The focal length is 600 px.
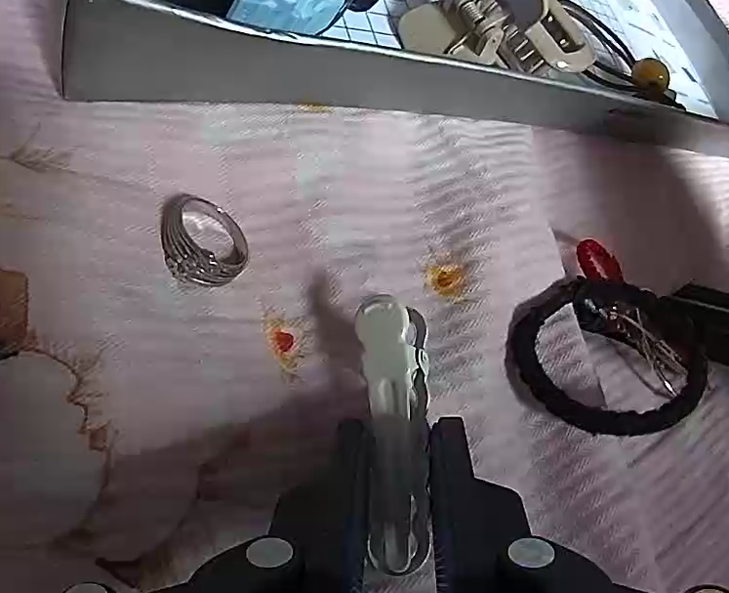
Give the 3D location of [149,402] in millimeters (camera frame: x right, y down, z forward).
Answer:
(-41, 20, 108)

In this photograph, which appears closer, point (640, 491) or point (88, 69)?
point (88, 69)

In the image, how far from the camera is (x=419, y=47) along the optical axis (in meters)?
0.184

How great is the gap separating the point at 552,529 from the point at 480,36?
0.474ft

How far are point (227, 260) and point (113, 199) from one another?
29 millimetres

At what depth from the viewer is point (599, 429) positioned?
0.485ft

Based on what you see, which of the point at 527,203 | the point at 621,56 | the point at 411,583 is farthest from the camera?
the point at 621,56

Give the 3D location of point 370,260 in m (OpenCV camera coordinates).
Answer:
(0.001, -0.009, 0.148)

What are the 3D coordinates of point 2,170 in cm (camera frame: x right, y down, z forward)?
(-7.3, -2.5, 10.3)

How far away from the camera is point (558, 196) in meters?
0.190

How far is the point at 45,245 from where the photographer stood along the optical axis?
105 mm

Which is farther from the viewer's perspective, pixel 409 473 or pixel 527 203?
pixel 527 203

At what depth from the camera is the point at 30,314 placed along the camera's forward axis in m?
0.100

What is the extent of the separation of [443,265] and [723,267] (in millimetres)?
157

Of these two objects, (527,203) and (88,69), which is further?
(527,203)

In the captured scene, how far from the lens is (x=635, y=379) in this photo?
0.169 metres

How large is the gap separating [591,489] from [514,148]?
11.0 cm

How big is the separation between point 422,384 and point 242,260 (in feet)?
0.158

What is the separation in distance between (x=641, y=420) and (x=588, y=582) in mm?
96

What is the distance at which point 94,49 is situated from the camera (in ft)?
0.373

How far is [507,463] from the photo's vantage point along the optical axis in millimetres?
132

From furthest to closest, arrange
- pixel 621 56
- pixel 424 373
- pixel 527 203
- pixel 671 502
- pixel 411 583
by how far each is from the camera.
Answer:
pixel 621 56
pixel 527 203
pixel 671 502
pixel 424 373
pixel 411 583

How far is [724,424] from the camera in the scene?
0.594 feet
